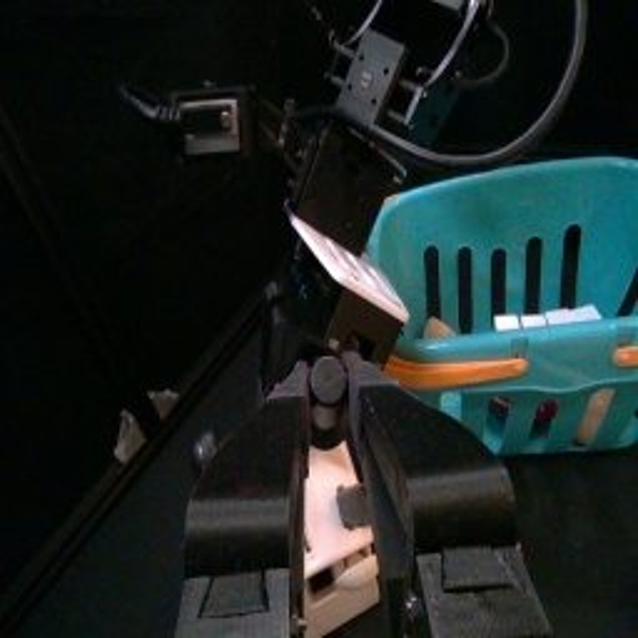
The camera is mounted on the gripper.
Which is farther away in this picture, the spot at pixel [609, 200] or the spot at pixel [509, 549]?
the spot at pixel [609, 200]

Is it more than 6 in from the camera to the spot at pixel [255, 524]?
no

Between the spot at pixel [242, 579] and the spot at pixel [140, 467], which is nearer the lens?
the spot at pixel [242, 579]

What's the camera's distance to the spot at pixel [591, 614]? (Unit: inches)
roughly 9.9 in

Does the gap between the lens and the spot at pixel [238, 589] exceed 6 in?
no

